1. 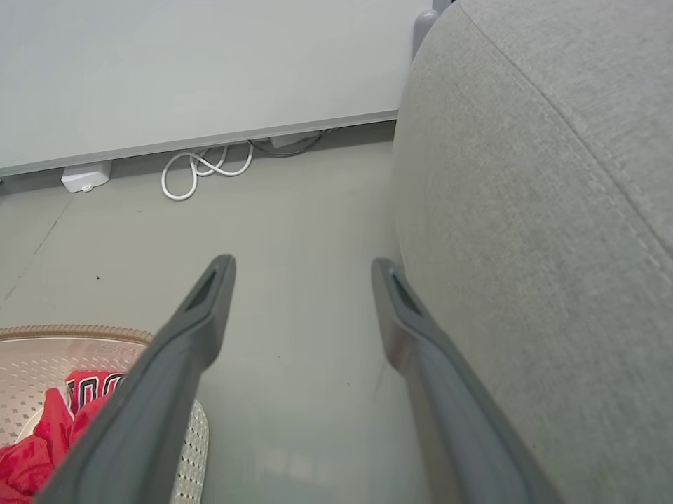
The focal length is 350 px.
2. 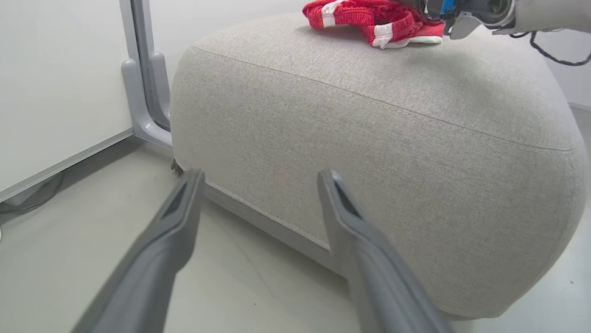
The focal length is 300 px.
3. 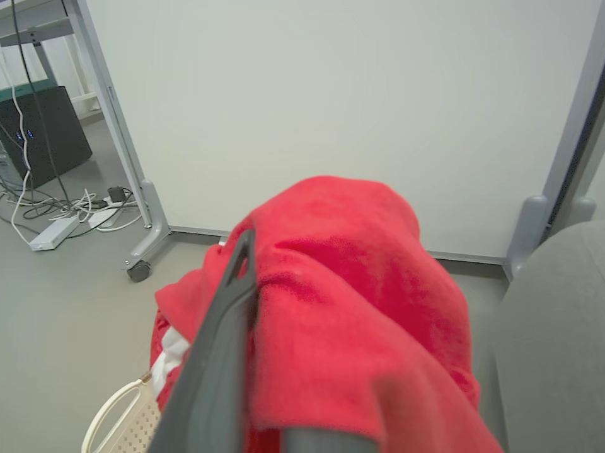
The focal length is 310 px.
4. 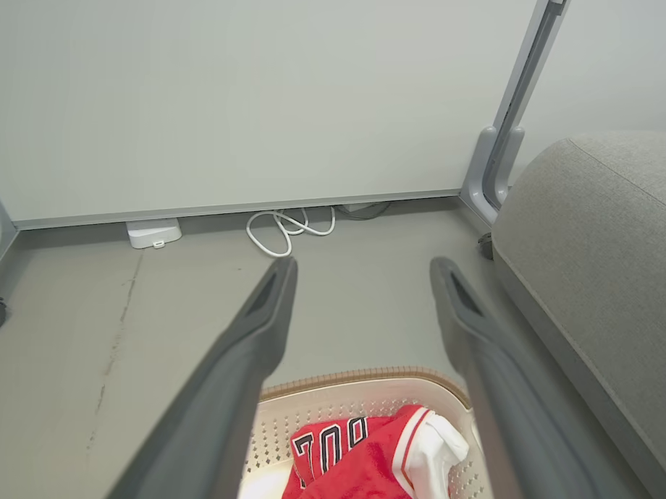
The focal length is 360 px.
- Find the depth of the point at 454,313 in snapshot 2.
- 38.3 cm
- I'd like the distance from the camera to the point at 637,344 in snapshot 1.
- 11.0 cm
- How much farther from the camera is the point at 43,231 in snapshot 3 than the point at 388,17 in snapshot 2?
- 71.5 cm
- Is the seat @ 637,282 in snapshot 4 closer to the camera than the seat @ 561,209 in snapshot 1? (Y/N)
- N
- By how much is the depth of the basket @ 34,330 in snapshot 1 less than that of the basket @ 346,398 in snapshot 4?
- 9.8 cm
